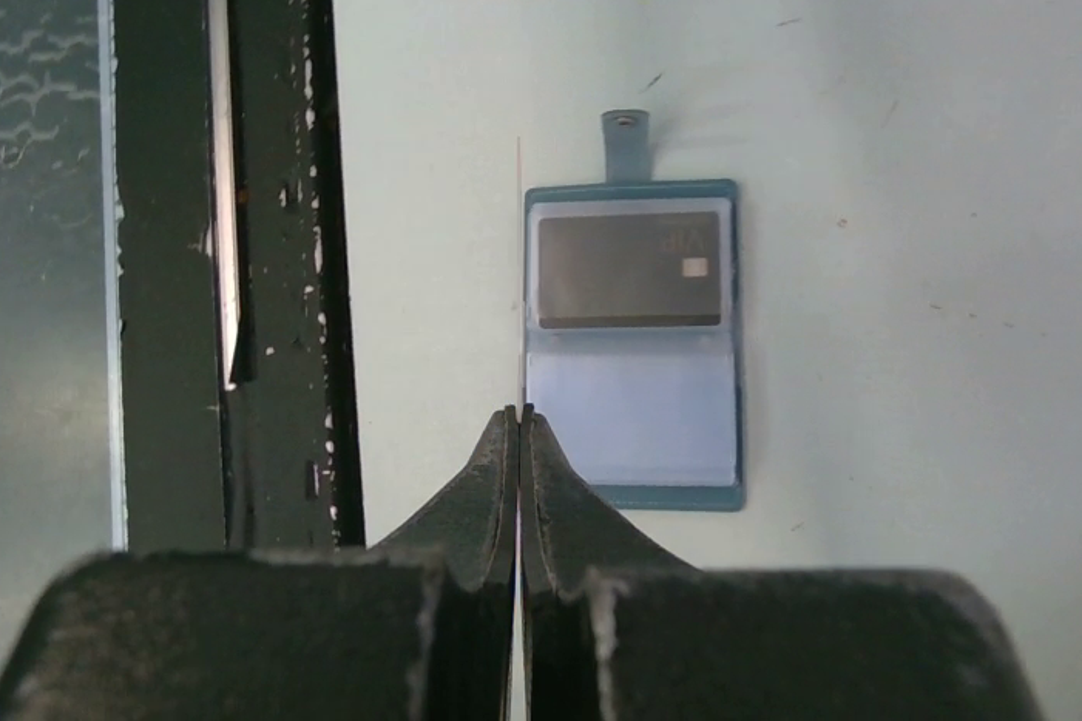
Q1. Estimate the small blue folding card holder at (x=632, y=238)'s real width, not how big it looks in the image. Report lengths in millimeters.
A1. 100 millimeters.

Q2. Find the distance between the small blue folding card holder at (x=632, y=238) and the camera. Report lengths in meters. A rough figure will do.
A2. 0.32 meters.

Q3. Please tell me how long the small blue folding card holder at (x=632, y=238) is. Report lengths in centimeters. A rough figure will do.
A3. 18 centimeters.

